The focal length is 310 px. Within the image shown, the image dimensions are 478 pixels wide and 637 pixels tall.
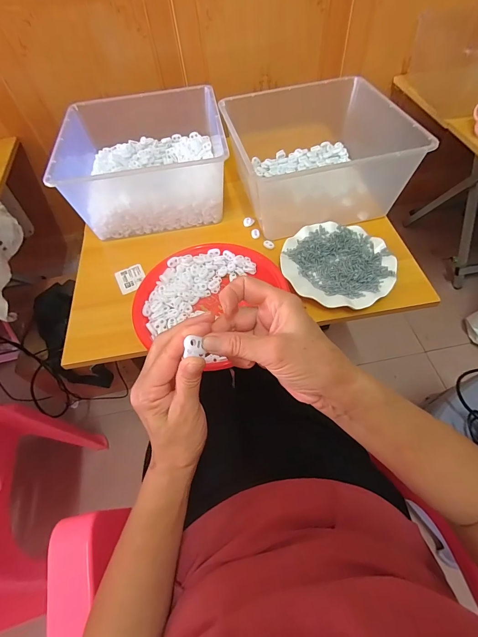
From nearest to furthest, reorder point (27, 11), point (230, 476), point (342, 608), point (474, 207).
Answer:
1. point (342, 608)
2. point (230, 476)
3. point (27, 11)
4. point (474, 207)

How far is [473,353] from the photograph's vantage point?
3.098 ft

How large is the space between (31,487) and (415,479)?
37.09 inches

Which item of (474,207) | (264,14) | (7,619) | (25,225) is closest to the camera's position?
(7,619)

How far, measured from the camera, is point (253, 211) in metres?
0.629

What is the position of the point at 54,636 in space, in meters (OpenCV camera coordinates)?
(-0.186, 0.320, 0.312)

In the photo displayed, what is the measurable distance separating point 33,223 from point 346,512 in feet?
3.992

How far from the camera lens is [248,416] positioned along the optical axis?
1.565 feet

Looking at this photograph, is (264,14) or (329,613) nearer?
(329,613)

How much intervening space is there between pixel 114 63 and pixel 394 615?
1.077m

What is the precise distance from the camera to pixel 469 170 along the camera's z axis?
0.913m

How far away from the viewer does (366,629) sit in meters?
0.196

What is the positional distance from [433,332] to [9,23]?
4.413 feet

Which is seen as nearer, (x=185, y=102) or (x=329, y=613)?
(x=329, y=613)

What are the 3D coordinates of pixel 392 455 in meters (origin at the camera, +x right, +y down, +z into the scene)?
(0.136, 0.121, 0.274)

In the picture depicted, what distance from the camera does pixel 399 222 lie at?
4.093 ft

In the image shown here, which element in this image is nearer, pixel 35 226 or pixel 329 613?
pixel 329 613

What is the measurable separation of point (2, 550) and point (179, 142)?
0.846 meters

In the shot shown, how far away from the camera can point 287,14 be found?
29.65 inches

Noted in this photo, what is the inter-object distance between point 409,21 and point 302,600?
1.214 m

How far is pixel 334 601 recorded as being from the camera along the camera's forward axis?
0.219m

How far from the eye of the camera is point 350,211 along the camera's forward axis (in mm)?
607

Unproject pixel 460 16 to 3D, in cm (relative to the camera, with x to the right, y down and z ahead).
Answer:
(57.9, -79.1, 81.4)
